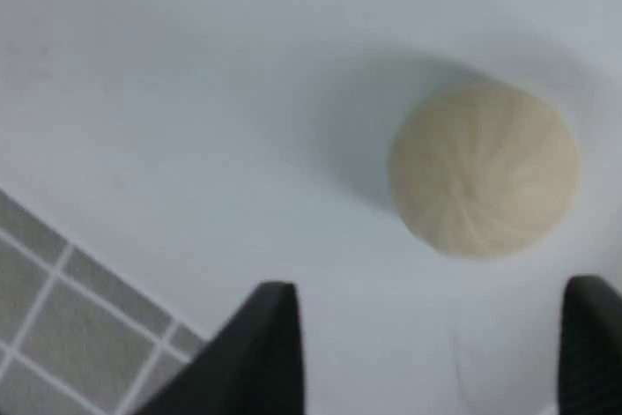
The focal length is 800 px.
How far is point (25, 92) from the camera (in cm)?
27.5
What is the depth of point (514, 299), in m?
0.249
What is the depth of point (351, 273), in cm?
26.2
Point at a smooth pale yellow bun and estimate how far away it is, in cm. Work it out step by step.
Location: (485, 160)
Edge pixels: (395, 200), (573, 141)
Apparent span = √((573 − 395)² + (200 − 141)²) = 188 px
Physical span ≈ 5.1 cm
Depth = focal length × physical span / apparent span = 800 × 5.1 / 188 = 21.7 cm
